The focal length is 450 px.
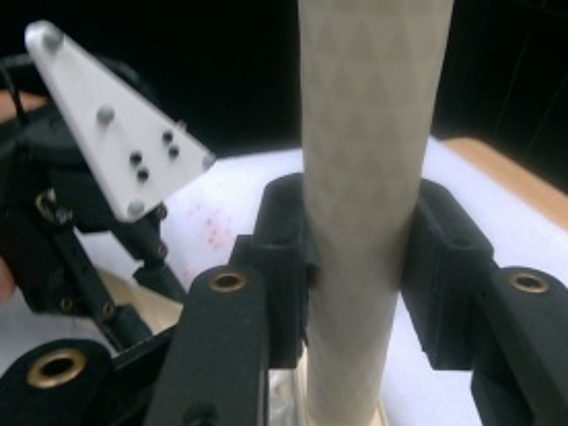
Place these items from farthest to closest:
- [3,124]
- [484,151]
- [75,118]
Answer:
[484,151] → [3,124] → [75,118]

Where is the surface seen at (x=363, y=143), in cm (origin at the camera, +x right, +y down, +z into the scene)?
(1.3, -1.2, 7.3)

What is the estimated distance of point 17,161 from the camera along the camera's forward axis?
0.185 m

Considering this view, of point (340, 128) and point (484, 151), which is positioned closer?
point (340, 128)

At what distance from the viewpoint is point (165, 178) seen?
0.187m

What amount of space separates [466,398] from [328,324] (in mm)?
198

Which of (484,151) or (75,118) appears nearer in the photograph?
(75,118)

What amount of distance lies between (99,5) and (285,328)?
2.711ft

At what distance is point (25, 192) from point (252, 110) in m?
0.782

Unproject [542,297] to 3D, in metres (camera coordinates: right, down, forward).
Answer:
(0.039, 0.013, 0.065)

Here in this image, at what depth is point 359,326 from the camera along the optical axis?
10.2cm

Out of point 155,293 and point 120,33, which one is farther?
point 120,33

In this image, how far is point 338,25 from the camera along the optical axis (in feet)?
0.208

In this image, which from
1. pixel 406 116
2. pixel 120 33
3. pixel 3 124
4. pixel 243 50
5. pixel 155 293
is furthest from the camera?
pixel 243 50

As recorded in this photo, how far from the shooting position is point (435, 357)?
8.1 cm

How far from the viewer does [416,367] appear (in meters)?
0.271

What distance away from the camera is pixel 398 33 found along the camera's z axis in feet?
0.205

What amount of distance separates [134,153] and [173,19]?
0.715 meters

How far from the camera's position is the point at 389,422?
241 millimetres

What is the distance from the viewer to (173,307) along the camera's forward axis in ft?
0.872

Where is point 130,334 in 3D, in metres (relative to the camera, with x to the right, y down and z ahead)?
(-0.077, 0.061, 0.235)

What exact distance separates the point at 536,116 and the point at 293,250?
146.3cm

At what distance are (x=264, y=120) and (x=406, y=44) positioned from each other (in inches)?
36.17
